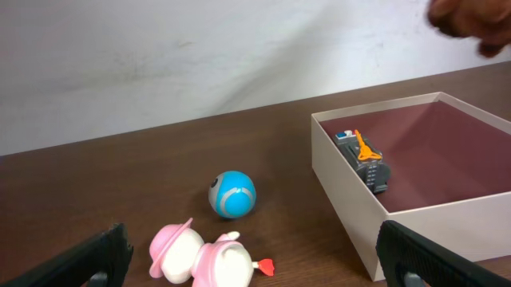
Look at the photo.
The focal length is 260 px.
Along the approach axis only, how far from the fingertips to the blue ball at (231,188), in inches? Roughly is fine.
7
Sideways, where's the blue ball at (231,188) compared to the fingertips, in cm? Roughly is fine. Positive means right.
-3
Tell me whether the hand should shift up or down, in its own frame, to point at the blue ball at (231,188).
down
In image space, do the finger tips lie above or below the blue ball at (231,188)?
below
